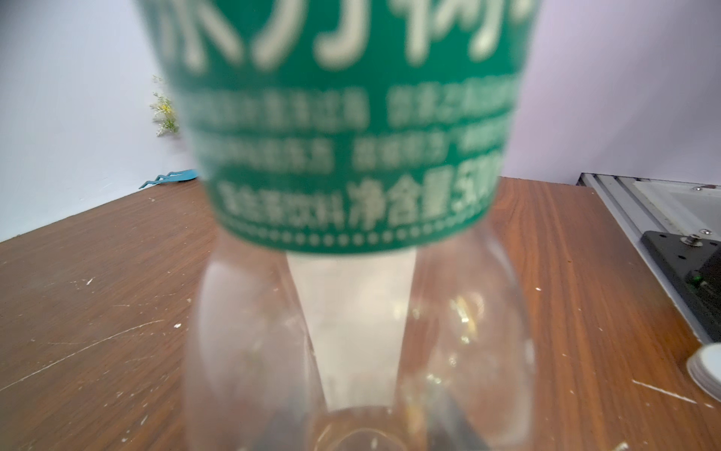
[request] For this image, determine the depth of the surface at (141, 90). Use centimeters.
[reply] 44
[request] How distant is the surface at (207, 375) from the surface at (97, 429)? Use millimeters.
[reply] 65
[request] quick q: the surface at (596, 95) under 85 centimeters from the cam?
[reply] Yes.
